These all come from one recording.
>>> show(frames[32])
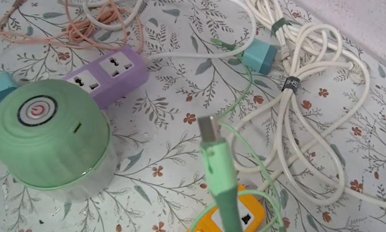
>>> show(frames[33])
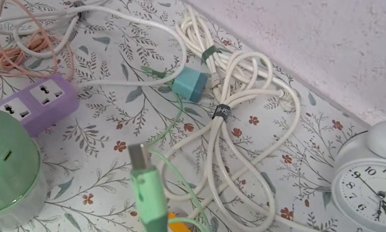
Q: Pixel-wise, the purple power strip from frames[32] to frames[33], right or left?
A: left
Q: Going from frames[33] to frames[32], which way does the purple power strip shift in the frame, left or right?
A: right
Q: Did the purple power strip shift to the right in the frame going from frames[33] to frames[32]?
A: yes
